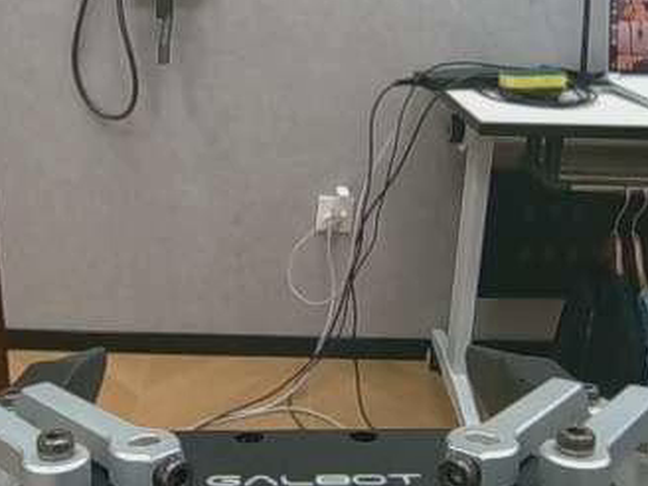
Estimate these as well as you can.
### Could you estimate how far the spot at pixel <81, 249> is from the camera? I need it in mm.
1866 millimetres

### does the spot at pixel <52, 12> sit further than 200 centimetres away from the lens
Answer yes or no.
no

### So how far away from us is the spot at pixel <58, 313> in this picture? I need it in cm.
192.3 centimetres

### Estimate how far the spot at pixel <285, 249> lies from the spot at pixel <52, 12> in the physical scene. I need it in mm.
775 millimetres

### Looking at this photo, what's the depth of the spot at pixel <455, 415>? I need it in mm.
1814 millimetres

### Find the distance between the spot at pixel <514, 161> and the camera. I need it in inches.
64.9 inches

